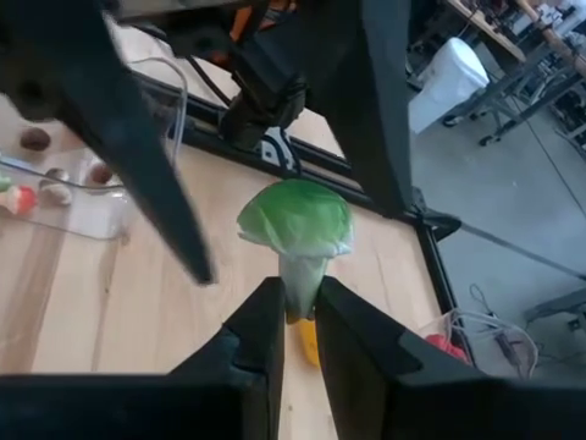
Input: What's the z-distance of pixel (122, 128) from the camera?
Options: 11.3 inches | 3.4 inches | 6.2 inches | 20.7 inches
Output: 3.4 inches
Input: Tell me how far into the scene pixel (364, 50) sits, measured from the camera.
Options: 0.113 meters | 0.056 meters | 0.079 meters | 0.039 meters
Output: 0.113 meters
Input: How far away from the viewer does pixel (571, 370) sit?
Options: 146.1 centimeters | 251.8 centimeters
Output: 251.8 centimeters
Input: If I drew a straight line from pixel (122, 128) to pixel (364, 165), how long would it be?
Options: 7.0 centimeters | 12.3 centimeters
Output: 7.0 centimeters
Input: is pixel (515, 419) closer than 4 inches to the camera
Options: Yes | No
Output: Yes
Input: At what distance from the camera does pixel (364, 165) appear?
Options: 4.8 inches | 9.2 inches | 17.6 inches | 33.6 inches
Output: 4.8 inches
